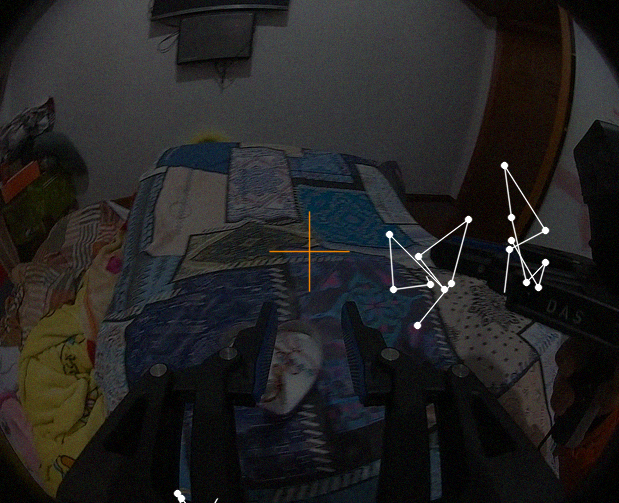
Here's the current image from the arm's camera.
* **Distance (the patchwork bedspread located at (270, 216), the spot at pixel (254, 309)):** 30 cm
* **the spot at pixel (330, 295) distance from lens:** 28 cm
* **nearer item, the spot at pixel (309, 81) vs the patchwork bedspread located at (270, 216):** the patchwork bedspread located at (270, 216)
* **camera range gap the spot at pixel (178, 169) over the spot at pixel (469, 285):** 19 cm
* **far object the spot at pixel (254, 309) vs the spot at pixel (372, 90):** the spot at pixel (372, 90)
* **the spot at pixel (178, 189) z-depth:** 49 cm
